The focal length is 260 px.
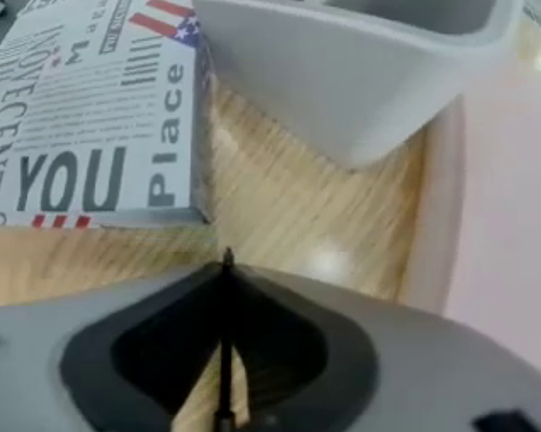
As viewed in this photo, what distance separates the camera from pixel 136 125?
0.095 metres

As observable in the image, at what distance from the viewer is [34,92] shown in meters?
0.095

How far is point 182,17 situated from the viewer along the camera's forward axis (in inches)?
4.31

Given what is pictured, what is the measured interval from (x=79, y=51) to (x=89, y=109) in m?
0.050

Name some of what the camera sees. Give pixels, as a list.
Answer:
- screwdriver (223, 390)

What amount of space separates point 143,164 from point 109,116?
0.032 metres

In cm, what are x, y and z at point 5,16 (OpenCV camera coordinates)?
(-254.9, -174.5, 115.0)

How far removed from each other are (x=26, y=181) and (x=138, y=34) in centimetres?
9.9

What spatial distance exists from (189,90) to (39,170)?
8.1 centimetres

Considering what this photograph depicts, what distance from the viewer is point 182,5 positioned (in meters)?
0.112

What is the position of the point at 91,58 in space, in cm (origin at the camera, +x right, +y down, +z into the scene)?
(-9.9, -8.2, 10.1)

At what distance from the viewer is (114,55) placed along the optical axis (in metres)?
0.102

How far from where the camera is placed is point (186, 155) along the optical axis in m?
0.094

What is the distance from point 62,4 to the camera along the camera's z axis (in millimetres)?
111

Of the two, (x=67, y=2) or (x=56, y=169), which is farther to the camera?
(x=67, y=2)

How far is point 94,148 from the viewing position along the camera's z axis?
9.2 centimetres

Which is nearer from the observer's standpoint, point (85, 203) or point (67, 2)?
point (85, 203)
